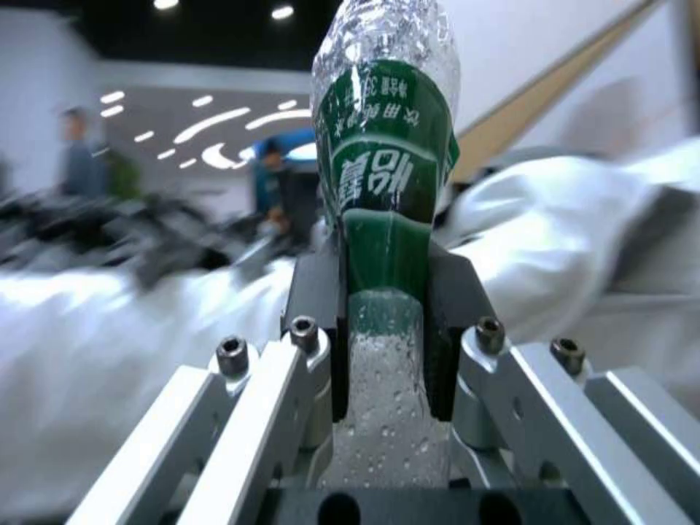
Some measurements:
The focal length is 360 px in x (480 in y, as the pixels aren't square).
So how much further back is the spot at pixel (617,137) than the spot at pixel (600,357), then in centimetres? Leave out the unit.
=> 50.6
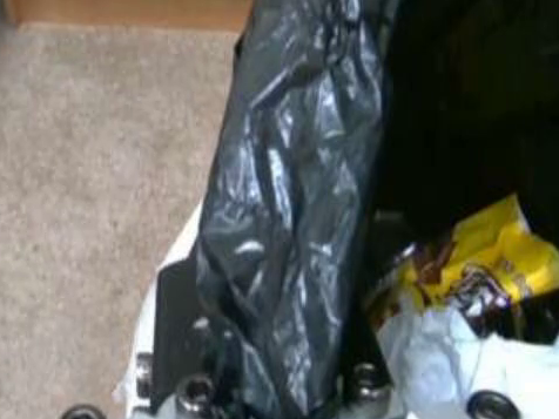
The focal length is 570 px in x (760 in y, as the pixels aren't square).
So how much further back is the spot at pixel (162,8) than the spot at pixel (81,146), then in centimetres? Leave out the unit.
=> 13.1
